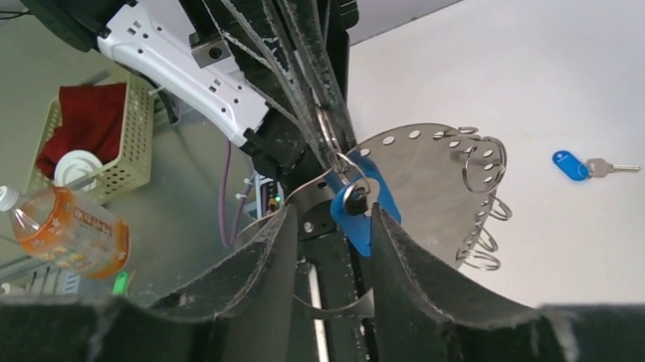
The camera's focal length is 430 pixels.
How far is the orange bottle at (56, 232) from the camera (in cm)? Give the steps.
Actual span ~ 9.9 cm
Opposite edges: (45, 260), (73, 192)
Apparent span = sqrt((73 - 45)**2 + (260 - 192)**2) = 74 px
Distance from the camera = focal length * actual span / apparent span = 430 * 9.9 / 74 = 57.5 cm
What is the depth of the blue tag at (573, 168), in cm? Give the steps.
Actual span ~ 4.5 cm
Opposite edges: (557, 152), (585, 179)
Apparent span = sqrt((585 - 557)**2 + (179 - 152)**2) = 39 px
Distance from the camera = focal length * actual span / apparent span = 430 * 4.5 / 39 = 49.6 cm
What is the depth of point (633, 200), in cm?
46.5
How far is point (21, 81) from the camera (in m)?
1.03
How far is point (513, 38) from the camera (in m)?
0.65
